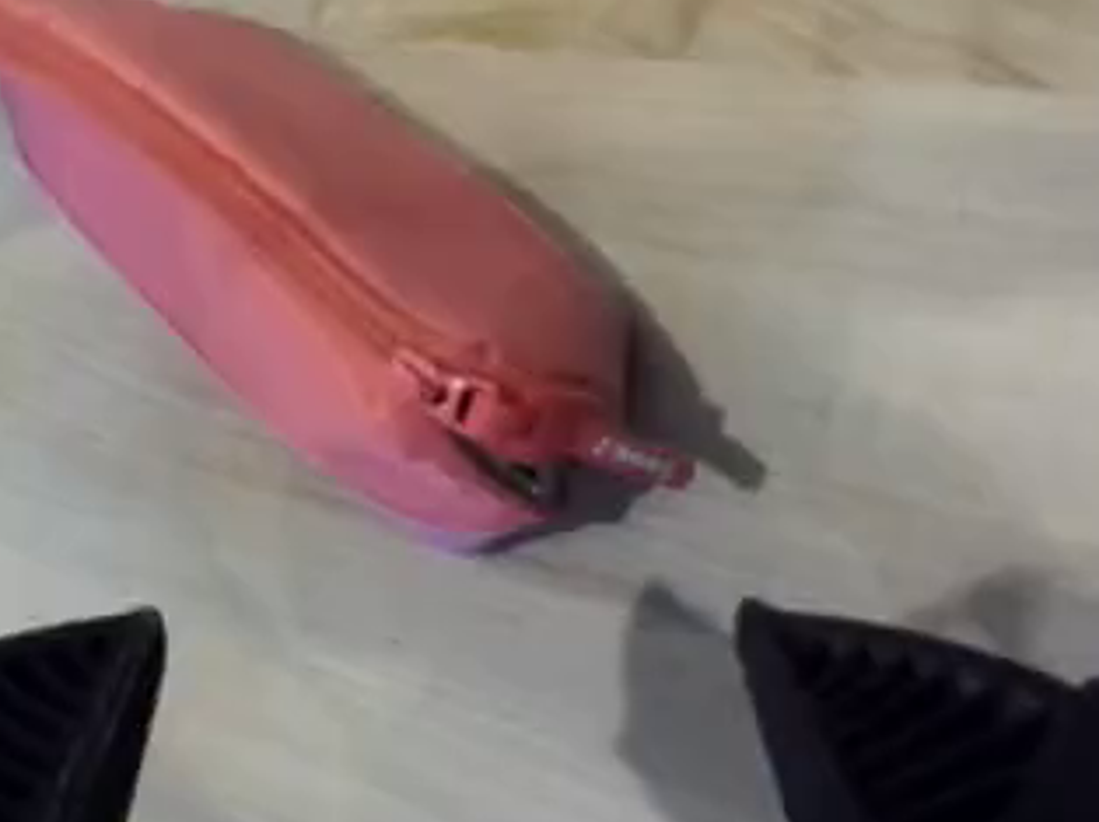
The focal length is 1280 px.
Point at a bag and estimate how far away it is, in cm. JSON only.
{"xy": [393, 313], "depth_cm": 26.8}
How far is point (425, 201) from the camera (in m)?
0.302
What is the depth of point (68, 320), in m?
0.431
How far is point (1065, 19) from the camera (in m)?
0.276
